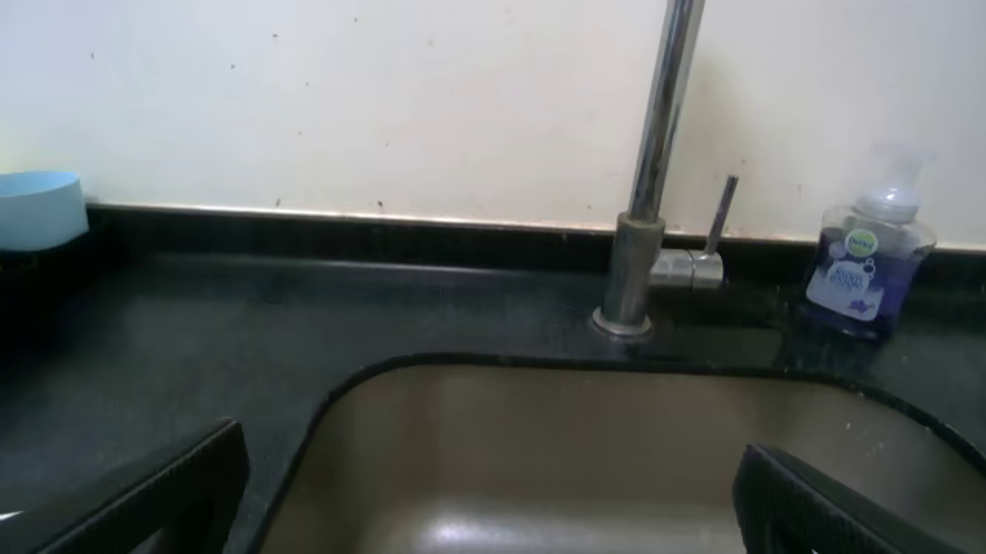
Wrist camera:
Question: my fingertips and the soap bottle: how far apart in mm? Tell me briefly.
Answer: It's 409 millimetres.

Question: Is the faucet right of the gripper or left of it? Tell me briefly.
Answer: Pretty sure it's right.

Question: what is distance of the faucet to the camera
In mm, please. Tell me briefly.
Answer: I'd say 343 millimetres.

